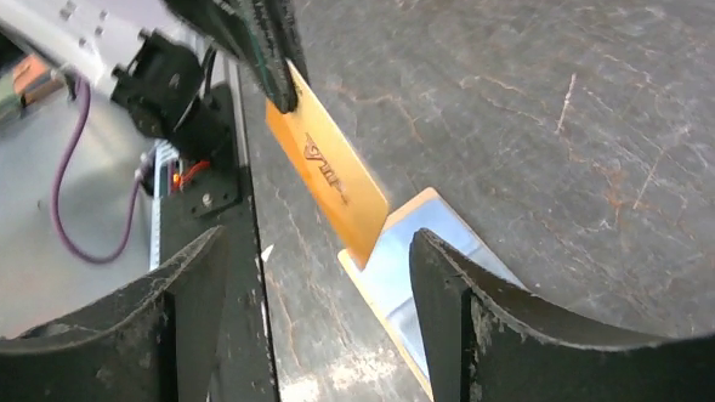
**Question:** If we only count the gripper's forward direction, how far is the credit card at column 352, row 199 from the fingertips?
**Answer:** 2.3 cm

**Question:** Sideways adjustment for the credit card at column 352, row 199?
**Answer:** 1.3 cm right

